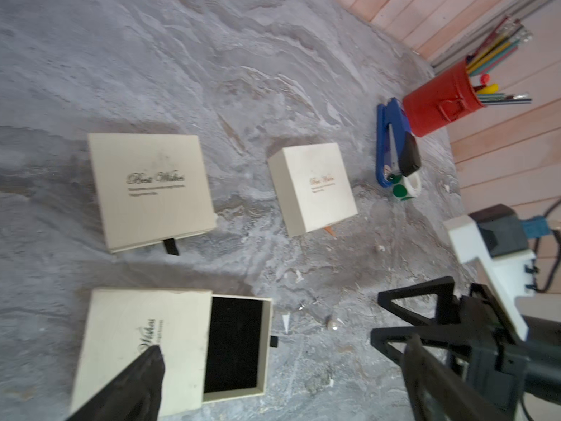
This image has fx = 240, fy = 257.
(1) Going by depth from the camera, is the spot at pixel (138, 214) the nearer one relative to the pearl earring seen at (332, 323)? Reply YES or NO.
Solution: YES.
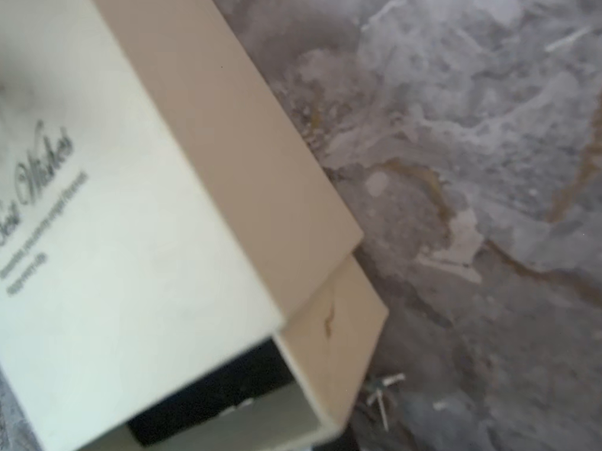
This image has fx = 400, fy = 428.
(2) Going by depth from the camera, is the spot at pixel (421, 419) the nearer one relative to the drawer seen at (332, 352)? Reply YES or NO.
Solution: NO.
